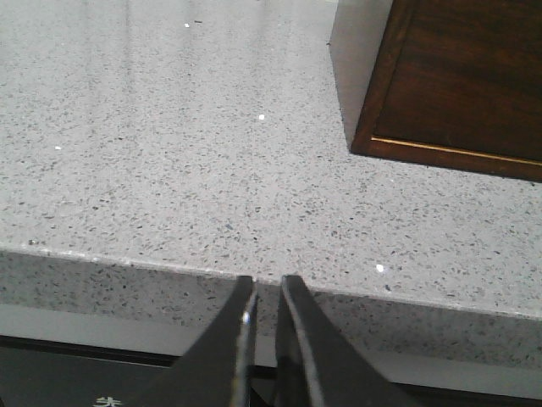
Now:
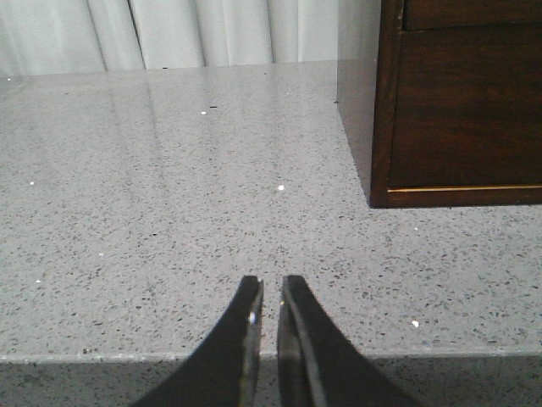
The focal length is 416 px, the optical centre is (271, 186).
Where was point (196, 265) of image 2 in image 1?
[162, 177]
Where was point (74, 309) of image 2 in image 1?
[22, 199]
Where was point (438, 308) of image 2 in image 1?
[403, 256]
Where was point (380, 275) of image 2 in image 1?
[351, 218]
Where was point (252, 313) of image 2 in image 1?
on the gripper
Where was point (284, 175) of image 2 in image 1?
[267, 106]
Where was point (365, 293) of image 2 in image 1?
[334, 232]
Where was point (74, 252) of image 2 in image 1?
[28, 140]
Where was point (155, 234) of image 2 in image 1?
[121, 138]
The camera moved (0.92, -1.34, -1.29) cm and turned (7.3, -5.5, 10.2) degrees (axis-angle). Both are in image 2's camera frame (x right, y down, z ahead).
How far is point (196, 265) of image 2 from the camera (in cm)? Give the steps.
Same point in image 1: (162, 177)
Lens distortion: small
Corrected for the turn = (162, 177) rotated by (-7.3, 5.5, -10.2) degrees = (208, 245)
Shift in y = 245 - 265 = -20 px
Pixels from centre = 245 - 186 = 59 px
Depth = (focal length × move down - pixels from centre × move ahead) / shift = (416 × (-1.34) - 59 × (-1.29)) / (-20) = (-557.44 - (-76.11)) / (-20) = -481.33 / (-20) = 24.1 cm
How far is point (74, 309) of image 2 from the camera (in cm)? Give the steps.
Same point in image 1: (22, 199)
Lens distortion: small
Corrected for the turn = (22, 199) rotated by (-7.3, 5.5, -10.2) degrees = (80, 290)
Shift in y = 290 - 309 = -19 px
Pixels from centre = 290 - 186 = 104 px
Depth = (focal length × move down - pixels from centre × move ahead) / shift = (416 × (-1.34) - 104 × (-1.29)) / (-19) = (-557.44 - (-134.16)) / (-19) = -423.28 / (-19) = 22.3 cm
